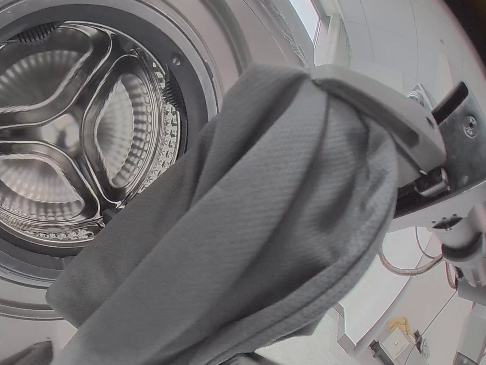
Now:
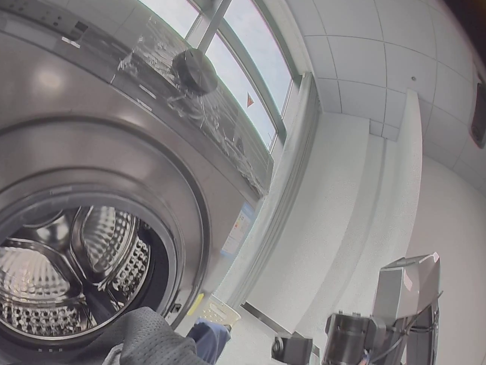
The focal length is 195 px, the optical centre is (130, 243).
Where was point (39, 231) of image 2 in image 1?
[44, 131]
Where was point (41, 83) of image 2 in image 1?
out of view
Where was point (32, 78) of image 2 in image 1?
out of view
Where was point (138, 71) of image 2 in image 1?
out of view
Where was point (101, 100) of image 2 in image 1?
out of view
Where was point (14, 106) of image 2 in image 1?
out of view
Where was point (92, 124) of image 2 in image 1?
out of view
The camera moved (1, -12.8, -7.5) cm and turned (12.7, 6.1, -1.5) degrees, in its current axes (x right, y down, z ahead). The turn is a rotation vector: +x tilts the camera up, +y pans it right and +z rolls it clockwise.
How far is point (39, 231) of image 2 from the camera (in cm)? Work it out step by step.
Same point in image 1: (44, 131)
Lens distortion: too large to triangulate
Depth ≈ 46.2 cm
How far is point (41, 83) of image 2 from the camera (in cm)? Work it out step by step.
Same point in image 1: out of view, so can't triangulate
Depth ≈ 13.0 cm
